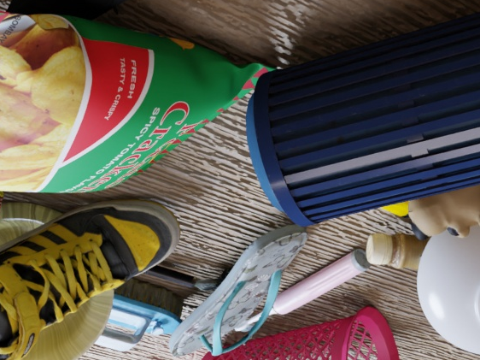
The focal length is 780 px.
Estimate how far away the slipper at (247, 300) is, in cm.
88.3
